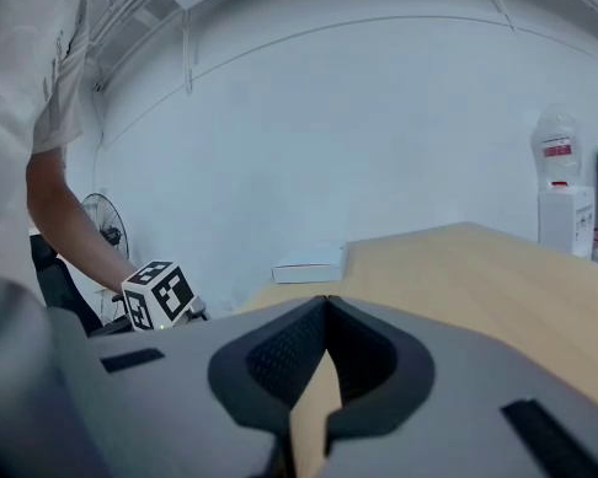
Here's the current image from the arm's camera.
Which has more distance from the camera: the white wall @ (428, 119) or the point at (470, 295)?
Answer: white wall @ (428, 119)
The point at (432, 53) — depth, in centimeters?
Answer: 58.5
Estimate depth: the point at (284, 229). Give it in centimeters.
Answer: 112.6
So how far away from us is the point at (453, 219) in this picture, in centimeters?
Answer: 82.3
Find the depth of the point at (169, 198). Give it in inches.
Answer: 53.8
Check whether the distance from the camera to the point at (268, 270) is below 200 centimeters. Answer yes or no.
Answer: yes
